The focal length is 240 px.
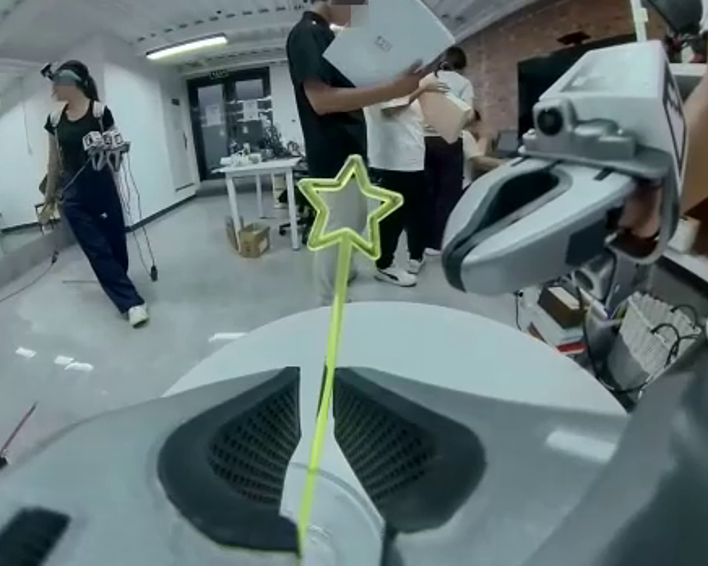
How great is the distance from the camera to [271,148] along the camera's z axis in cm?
280.3

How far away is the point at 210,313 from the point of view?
1502 mm

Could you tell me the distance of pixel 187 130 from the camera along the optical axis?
366.5 centimetres

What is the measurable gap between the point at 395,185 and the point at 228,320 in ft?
4.652

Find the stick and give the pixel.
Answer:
(327, 375)

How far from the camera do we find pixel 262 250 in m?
2.249

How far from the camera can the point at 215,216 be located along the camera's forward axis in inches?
124.32

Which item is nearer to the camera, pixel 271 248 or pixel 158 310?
pixel 158 310

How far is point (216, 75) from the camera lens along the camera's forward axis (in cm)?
334.2

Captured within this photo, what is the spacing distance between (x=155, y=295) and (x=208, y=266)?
56.0 cm

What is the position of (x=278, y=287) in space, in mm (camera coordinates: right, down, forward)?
(-574, 45, 1809)

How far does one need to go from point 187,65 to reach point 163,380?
552.1 centimetres

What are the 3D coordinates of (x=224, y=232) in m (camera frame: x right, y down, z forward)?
(-1.562, -0.593, 2.650)

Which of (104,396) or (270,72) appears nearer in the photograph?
(104,396)

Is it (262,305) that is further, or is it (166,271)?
(166,271)

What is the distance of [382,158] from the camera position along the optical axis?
1.388 metres

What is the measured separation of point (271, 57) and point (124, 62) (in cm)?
276.8

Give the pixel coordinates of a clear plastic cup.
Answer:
[340, 563]

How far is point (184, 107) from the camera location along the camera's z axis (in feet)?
11.277
